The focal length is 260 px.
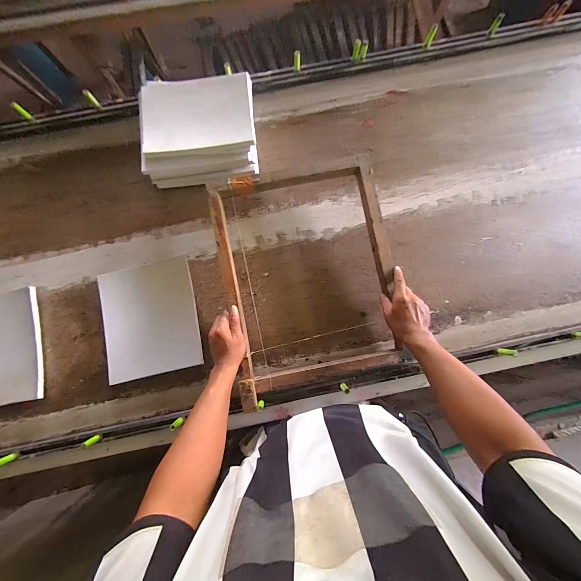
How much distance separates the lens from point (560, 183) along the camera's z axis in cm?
65.6

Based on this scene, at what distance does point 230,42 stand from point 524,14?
61.58 inches

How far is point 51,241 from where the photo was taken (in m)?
0.658

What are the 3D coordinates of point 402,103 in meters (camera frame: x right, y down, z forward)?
(0.306, -0.514, 0.705)

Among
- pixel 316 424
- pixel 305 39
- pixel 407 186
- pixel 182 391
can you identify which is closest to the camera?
pixel 316 424

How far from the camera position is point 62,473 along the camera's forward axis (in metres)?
1.240

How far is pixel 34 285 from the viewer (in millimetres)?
635

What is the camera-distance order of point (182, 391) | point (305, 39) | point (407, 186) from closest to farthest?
point (182, 391) < point (407, 186) < point (305, 39)

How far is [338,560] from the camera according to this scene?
0.741 ft

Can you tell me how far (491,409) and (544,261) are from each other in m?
0.491

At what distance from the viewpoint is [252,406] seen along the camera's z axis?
555mm

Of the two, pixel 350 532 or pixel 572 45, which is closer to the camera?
pixel 350 532

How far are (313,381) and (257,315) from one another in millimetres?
204

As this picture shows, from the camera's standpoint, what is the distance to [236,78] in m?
0.637

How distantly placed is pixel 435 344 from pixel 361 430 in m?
0.211

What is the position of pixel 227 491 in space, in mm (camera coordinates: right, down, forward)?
(-91, 290, 370)

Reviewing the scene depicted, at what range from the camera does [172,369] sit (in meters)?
0.622

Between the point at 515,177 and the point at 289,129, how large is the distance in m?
0.605

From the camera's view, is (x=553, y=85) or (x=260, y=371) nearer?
(x=260, y=371)

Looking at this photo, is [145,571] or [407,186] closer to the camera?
[145,571]

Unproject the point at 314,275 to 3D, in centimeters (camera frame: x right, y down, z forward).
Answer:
(6.1, -3.8, 65.3)

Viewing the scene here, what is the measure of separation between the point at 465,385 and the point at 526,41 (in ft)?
3.176

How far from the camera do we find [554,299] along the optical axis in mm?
621
